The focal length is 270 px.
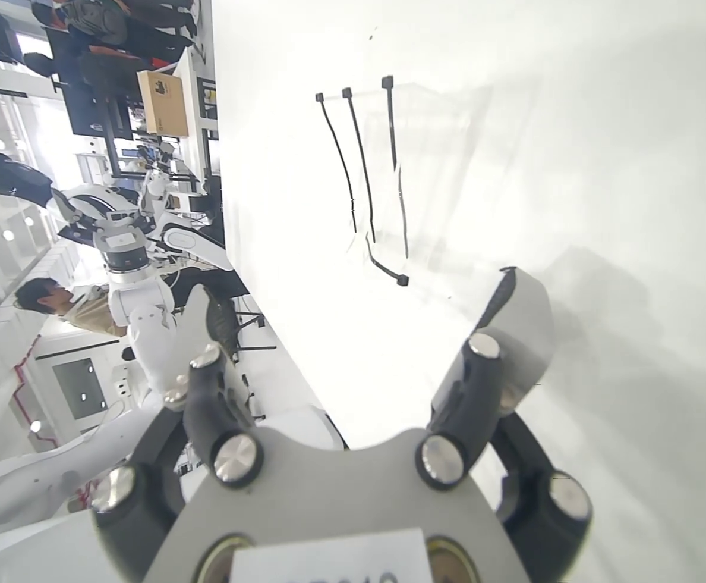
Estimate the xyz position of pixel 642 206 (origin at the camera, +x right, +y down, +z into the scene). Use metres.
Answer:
(0.097, -0.028, 0.083)

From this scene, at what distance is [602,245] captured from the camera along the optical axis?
94 mm

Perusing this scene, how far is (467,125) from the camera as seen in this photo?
11.8cm

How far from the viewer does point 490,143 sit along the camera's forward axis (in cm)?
11.2

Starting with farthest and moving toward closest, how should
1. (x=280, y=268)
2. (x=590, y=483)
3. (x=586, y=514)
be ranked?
(x=280, y=268) → (x=590, y=483) → (x=586, y=514)

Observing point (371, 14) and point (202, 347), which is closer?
point (202, 347)

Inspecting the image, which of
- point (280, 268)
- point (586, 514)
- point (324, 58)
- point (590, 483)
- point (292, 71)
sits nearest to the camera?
point (586, 514)

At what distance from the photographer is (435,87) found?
127 mm

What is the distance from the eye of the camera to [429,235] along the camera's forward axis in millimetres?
153

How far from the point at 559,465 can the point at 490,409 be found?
0.093 m

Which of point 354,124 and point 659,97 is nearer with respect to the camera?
point 659,97

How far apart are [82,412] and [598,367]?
6.234 m

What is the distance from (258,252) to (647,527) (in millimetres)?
507

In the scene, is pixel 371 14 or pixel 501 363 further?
pixel 371 14

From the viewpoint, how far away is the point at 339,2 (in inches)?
6.85

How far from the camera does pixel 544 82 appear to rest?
92mm

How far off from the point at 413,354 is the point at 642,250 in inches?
5.12

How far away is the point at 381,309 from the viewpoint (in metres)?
0.207

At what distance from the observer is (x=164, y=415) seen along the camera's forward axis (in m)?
0.083

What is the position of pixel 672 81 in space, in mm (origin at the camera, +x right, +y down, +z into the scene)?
(94, -62, 69)

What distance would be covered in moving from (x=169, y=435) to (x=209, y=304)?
0.156 feet

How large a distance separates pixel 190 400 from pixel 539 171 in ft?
0.479

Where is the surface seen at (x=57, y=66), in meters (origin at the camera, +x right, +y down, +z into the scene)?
(-2.779, -2.127, 2.370)
